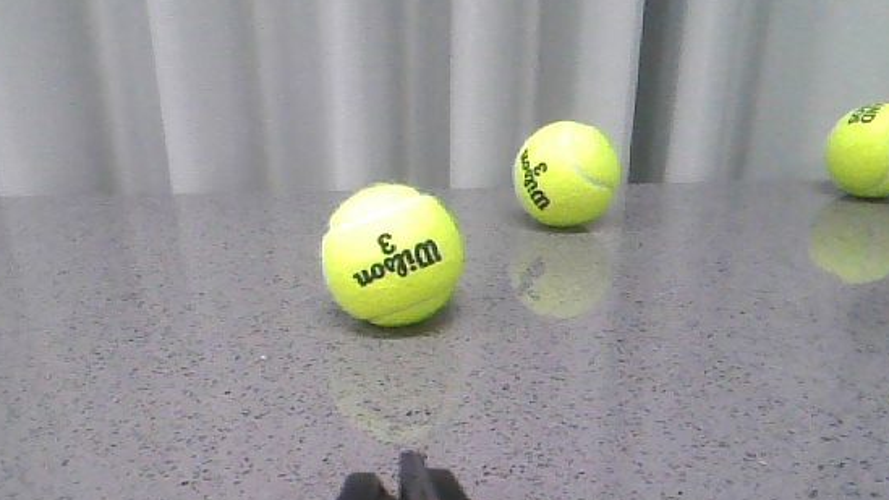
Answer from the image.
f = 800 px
Operator: Can you tell whether the tennis ball @ (391, 254) is broader than 5 inches? Format: JSON
Robot: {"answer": false}
Operator: How far does the camera sit from the tennis ball @ (391, 254), in inches? No need to be exact. Format: JSON
Robot: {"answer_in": 13}
